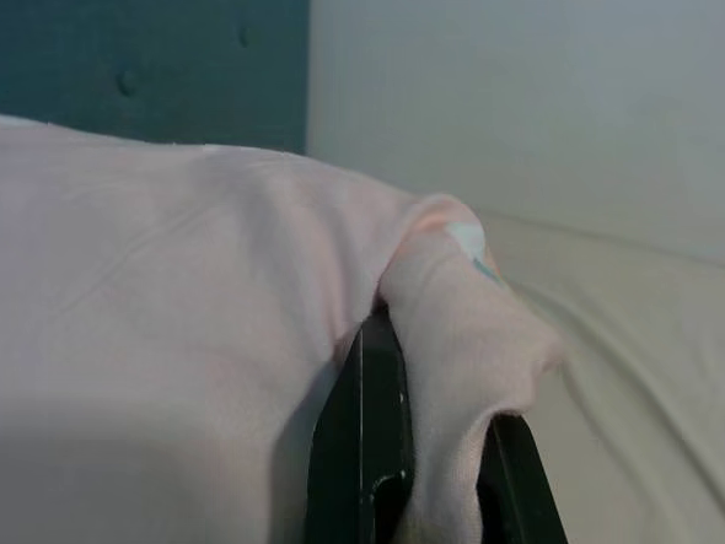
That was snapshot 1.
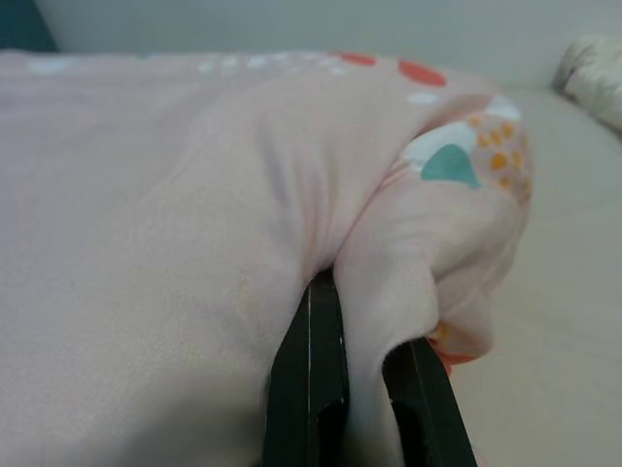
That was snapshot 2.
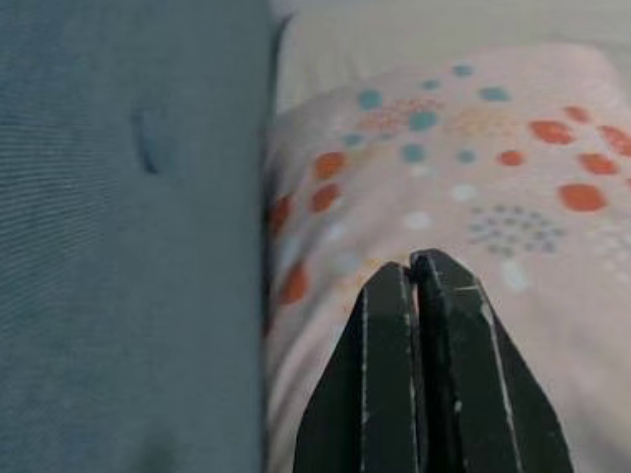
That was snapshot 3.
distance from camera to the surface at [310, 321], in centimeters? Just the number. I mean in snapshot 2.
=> 7.4
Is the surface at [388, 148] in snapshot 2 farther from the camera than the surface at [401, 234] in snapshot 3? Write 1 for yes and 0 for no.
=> 0
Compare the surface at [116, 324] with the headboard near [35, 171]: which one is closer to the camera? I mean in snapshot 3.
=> headboard near [35, 171]
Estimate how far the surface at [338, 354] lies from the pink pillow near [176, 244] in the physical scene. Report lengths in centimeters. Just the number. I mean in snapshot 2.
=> 4.2
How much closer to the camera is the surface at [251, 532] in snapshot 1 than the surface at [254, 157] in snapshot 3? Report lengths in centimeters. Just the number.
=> 47.1
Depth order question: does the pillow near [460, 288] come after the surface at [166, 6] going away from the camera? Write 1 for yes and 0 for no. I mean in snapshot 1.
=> 0
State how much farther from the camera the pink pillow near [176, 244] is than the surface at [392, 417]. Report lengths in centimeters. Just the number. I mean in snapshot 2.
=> 2.3
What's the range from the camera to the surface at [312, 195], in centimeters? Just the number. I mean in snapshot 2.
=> 10.0
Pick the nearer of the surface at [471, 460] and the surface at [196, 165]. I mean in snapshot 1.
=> surface at [471, 460]
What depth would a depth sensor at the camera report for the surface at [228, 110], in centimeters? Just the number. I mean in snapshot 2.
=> 11.8
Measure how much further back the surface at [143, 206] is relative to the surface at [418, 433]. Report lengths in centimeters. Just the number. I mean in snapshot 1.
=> 4.8
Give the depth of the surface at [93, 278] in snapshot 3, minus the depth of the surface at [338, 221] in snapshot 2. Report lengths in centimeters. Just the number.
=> 9.6
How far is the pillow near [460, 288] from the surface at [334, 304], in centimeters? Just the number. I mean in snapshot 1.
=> 2.7
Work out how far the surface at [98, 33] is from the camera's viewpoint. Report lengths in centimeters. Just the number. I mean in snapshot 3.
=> 21.7
